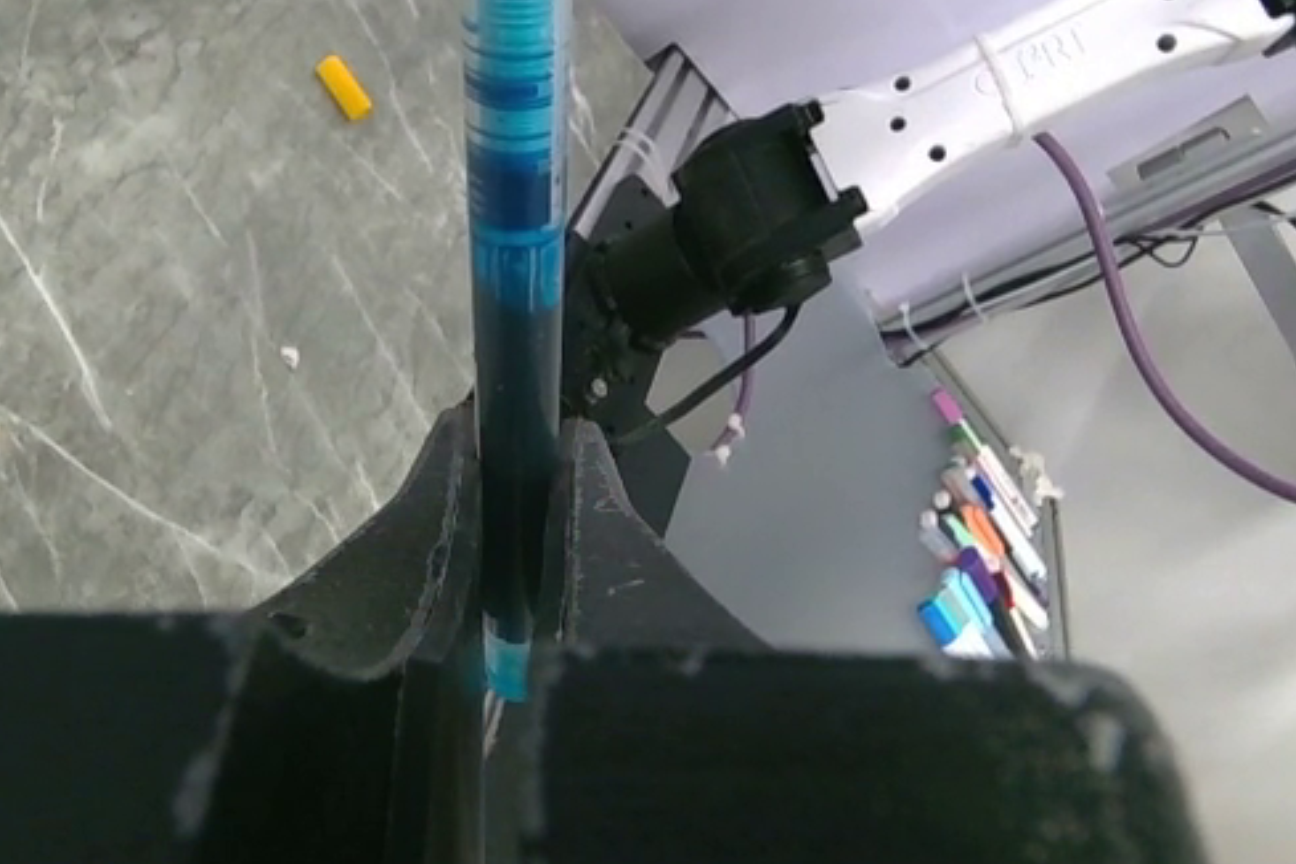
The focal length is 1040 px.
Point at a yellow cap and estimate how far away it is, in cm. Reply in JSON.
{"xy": [353, 99], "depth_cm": 48.9}
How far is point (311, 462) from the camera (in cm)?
39.2
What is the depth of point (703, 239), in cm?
51.0
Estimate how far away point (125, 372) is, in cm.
35.3
